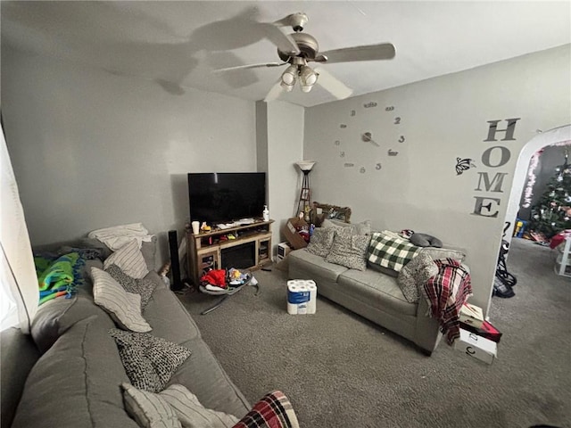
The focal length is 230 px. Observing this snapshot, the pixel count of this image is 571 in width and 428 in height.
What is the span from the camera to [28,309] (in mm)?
1101

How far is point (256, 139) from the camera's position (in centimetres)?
347

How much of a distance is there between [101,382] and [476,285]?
9.71 feet

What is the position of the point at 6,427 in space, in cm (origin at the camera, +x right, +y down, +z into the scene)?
(-99, 76, 82)

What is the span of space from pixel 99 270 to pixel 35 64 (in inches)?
75.5

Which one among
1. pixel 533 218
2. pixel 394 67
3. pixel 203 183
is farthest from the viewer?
pixel 533 218

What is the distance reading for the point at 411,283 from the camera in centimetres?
204

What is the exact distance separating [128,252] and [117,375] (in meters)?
1.38

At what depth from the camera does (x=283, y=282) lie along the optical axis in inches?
120

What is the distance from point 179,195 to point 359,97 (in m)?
2.63

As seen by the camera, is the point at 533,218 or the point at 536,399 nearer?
the point at 536,399

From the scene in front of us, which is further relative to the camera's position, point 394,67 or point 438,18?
point 394,67

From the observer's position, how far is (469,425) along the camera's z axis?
53.9 inches

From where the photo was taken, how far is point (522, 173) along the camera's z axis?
3.00m

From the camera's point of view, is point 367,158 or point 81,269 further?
point 367,158

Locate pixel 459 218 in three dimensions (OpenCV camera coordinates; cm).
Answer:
(177, 5, 235)

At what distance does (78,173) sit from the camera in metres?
2.28

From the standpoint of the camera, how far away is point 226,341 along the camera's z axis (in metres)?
1.99

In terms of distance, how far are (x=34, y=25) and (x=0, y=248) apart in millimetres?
1640

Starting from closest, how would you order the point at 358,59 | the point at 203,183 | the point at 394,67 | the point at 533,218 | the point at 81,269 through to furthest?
the point at 358,59, the point at 81,269, the point at 394,67, the point at 203,183, the point at 533,218

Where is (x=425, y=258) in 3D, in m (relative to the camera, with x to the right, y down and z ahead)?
(1.25, 0.40, 2.07)

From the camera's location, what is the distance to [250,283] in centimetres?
268

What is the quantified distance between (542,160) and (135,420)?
7.33 metres
